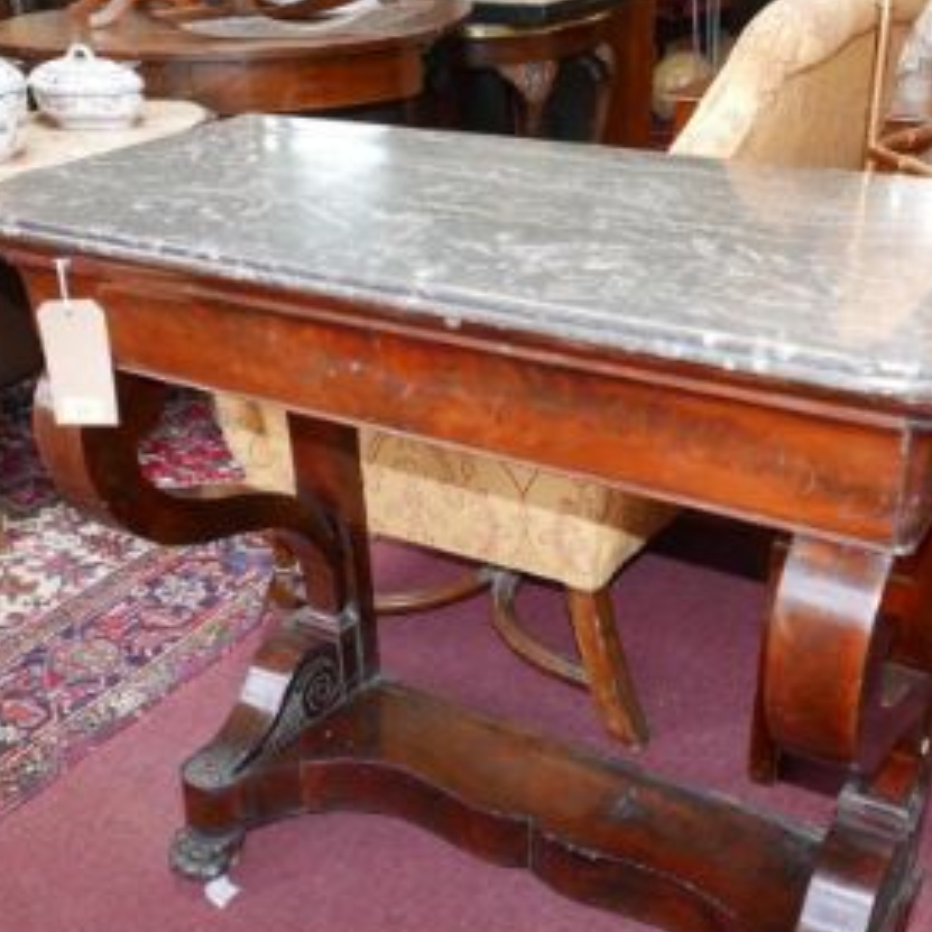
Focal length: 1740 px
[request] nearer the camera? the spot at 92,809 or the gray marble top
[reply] The gray marble top
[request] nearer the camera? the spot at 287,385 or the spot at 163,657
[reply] The spot at 287,385
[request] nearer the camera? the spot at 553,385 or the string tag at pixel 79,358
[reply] The spot at 553,385
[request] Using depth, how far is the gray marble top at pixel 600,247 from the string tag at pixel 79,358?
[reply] 0.51 meters
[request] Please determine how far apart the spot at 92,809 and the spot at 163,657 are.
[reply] 0.34 meters
